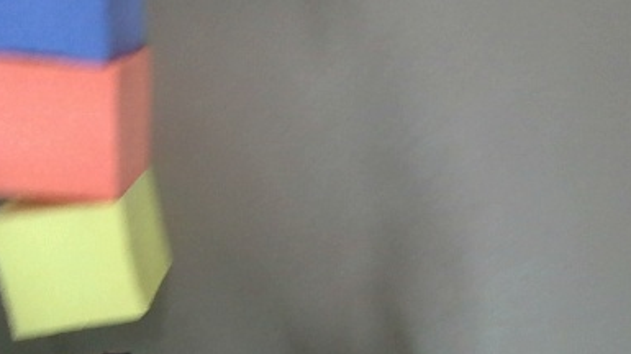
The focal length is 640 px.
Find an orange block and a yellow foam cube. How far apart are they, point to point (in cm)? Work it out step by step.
Orange block: at (64, 127), depth ≈ 27.9 cm
Yellow foam cube: at (79, 266), depth ≈ 29.5 cm
Offset across the image ≈ 6.4 cm
Depth offset = 29.5 - 27.9 = 1.6 cm
Distance = √(offset across the image² + depth offset²) = √(6.4² + 1.6²) = 6.6 cm
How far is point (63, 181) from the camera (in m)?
0.285
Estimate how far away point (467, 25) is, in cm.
33.7
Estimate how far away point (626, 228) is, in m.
0.375
